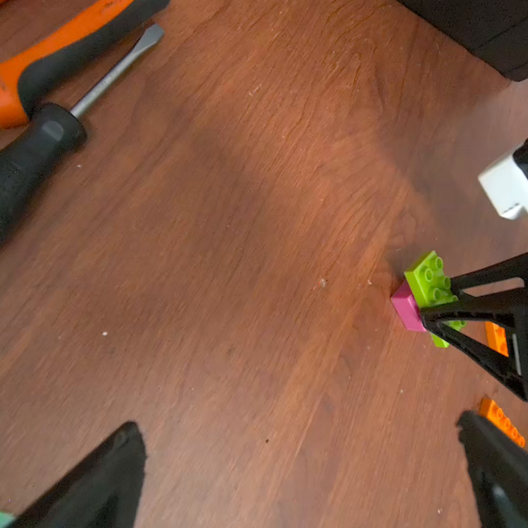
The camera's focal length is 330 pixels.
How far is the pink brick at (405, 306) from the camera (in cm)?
26.5
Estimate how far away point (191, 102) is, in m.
0.198
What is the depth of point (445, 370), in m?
0.294
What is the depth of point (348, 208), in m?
0.255
